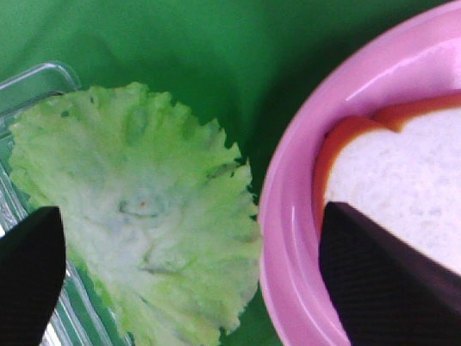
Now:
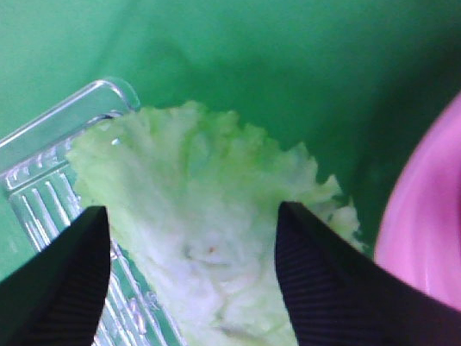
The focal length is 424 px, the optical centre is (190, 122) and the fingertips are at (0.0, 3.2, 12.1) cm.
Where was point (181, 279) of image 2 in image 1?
[115, 231]
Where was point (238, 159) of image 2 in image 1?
[168, 130]
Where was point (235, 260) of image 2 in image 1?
[162, 210]
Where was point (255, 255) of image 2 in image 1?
[177, 206]
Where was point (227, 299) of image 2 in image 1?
[153, 243]
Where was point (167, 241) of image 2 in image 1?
[106, 199]
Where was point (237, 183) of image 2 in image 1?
[166, 149]
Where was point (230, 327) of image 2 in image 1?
[154, 267]
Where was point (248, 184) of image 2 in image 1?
[175, 150]
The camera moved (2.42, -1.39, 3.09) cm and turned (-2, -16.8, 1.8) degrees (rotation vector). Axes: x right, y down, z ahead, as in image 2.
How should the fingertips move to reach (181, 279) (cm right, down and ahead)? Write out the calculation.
Same point in image 1: (115, 231)
Lens distortion: small
Corrected for the turn = (115, 231) rotated by (2, 16.8, -1.8) degrees = (244, 215)
Shift in y = 215 - 279 = -64 px
Pixels from centre = 215 - 122 = 93 px
Depth = (focal length * move down - pixels from centre * move ahead) / shift = (424 * (-1.39) - 93 * 3.09) / (-64) = (-589.36 - 287.37) / (-64) = -876.73 / (-64) = 13.7 cm
Right of the camera = (x - centre x) * depth / focal length = (181 - 190) * 13.7 / 424 = -0.3 cm
Down from the camera = (y - centre y) * depth / focal length = (279 - 122) * 13.7 / 424 = 5.1 cm
Offset = (right, down, depth) - fingertips = (-0.3, 5.1, 13.7) - (0.0, 3.2, 12.1) = (-0.3, 1.9, 1.6) cm
Between the fingers? no
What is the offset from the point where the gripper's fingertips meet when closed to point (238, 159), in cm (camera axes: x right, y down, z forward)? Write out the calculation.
Same point in image 1: (168, 130)
Lens distortion: small
Corrected for the turn = (168, 130) rotated by (2, 16.8, -1.8) degrees = (294, 114)
Shift in x = 294 - 238 = 56 px
Pixels from centre = 294 - 190 = 104 px
Depth = (focal length * move right - pixels from centre * move ahead) / shift = (424 * 2.42 - 104 * 3.09) / 56 = (1026.08 - 321.36) / 56 = 704.72 / 56 = 12.6 cm
Right of the camera = (x - centre x) * depth / focal length = (238 - 190) * 12.6 / 424 = 1.4 cm
Down from the camera = (y - centre y) * depth / focal length = (159 - 122) * 12.6 / 424 = 1.1 cm
Offset = (right, down, depth) - fingertips = (1.4, 1.1, 12.6) - (0.0, 3.2, 12.1) = (1.4, -2.1, 0.5) cm
Between the fingers? maybe
